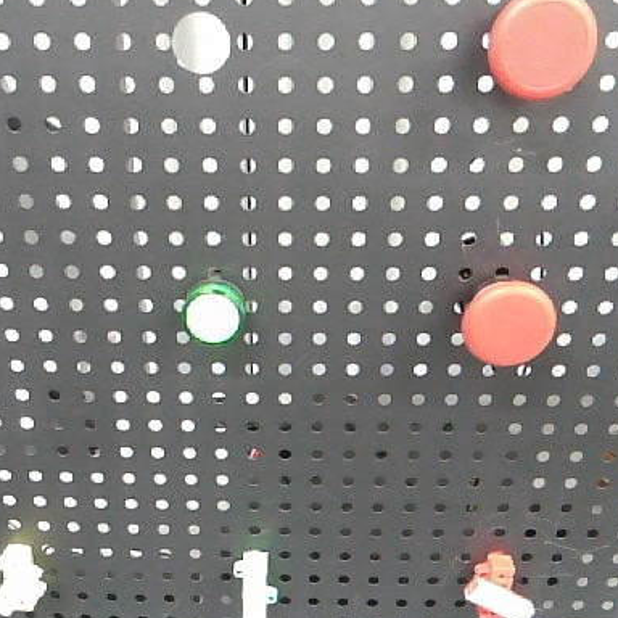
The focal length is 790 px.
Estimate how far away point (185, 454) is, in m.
0.393
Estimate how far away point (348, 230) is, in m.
0.341
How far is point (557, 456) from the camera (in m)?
0.390
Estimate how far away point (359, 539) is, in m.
0.413
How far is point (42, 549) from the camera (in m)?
0.426
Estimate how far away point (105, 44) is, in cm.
31.1
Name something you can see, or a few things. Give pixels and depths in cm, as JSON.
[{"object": "green illuminated push button", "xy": [214, 313], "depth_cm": 34.5}, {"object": "black perforated pegboard panel", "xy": [177, 379], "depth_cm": 37.5}]
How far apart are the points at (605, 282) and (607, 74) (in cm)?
8.7
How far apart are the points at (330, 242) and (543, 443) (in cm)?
14.6
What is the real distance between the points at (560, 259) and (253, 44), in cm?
15.9
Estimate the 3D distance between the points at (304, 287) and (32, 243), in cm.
12.1
